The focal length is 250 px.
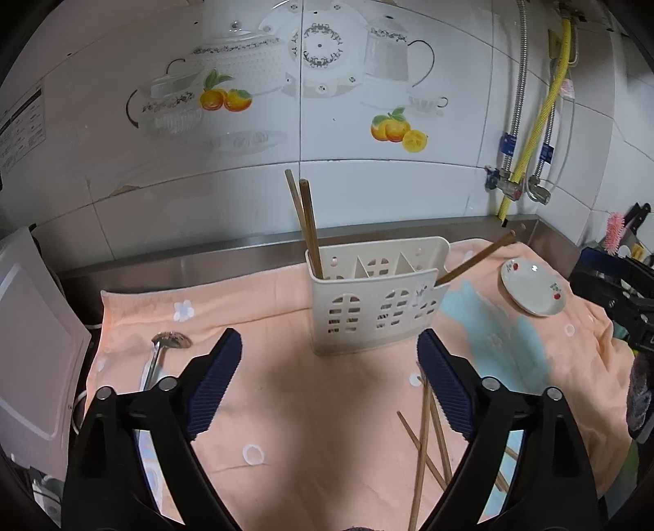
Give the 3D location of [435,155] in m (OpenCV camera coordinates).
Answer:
(0.176, -0.178, 0.362)

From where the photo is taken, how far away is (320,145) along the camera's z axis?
31.2cm

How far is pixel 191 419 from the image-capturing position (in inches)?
2.41

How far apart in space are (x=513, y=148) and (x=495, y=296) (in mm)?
300

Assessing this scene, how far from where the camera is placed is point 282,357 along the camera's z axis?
0.330 meters

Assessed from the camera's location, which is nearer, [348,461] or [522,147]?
[348,461]

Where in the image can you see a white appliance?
[29, 347]

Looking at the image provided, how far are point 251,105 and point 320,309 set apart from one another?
0.858 ft

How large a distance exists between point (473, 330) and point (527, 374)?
0.132 m

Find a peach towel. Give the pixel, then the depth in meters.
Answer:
(286, 409), 0.270 meters

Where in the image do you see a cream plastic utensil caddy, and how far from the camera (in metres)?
[376, 302], 0.287 metres

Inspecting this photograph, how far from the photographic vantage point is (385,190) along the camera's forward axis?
38.0 cm

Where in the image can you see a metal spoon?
(157, 355)

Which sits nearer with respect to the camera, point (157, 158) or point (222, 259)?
point (157, 158)

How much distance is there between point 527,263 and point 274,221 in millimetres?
582

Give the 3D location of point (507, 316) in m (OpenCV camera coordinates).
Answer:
(0.348, 0.103, 0.394)

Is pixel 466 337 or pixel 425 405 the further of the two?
pixel 466 337

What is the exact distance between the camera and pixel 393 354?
1.125 feet

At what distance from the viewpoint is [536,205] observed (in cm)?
50.9

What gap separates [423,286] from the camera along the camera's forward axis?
29.1cm

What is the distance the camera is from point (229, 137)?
0.272 m
